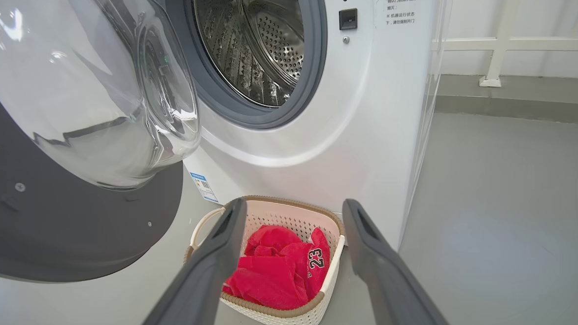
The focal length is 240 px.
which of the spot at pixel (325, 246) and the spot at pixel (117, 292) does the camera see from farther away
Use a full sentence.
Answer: Of the spot at pixel (325, 246) and the spot at pixel (117, 292), the camera is farther from the spot at pixel (117, 292).
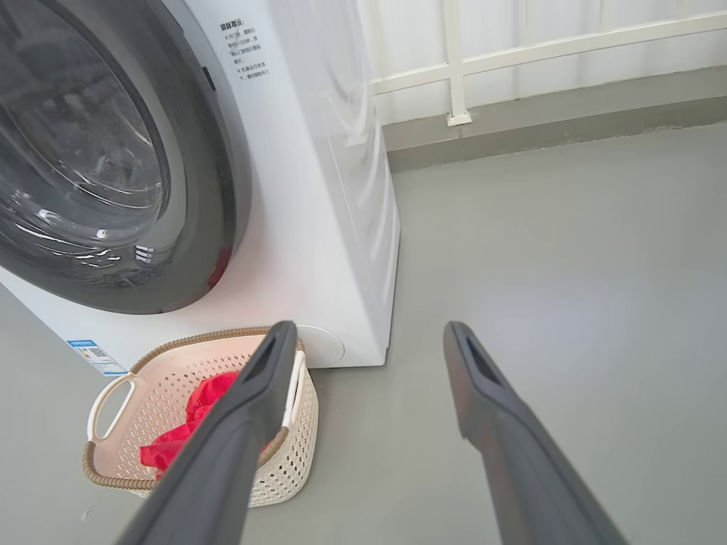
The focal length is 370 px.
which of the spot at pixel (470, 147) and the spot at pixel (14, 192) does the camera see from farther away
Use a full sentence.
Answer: Of the spot at pixel (470, 147) and the spot at pixel (14, 192), the camera is farther from the spot at pixel (470, 147).
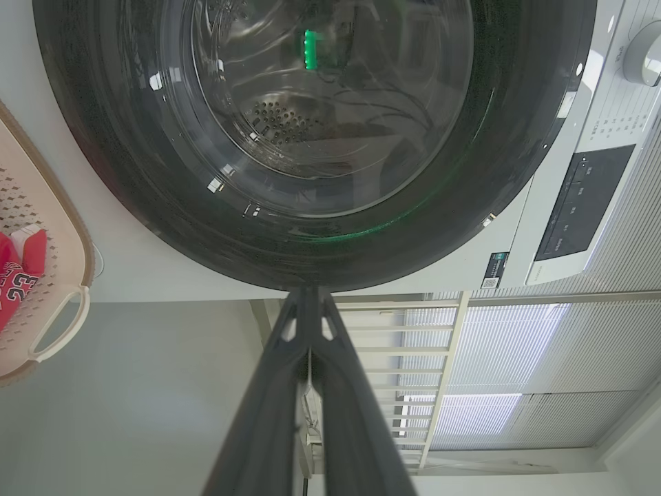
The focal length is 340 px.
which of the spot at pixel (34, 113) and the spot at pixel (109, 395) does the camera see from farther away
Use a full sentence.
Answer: Of the spot at pixel (34, 113) and the spot at pixel (109, 395), the camera is farther from the spot at pixel (109, 395).
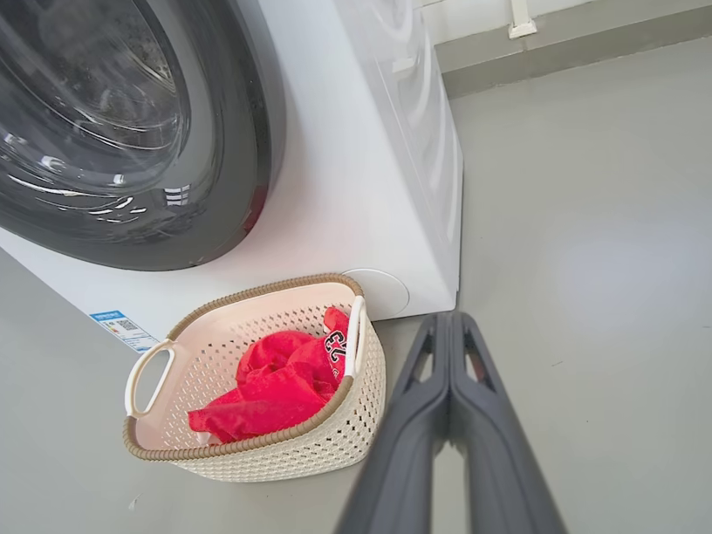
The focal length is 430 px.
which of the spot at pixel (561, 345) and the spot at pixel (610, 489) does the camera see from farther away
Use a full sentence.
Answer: Of the spot at pixel (561, 345) and the spot at pixel (610, 489), the camera is farther from the spot at pixel (561, 345).
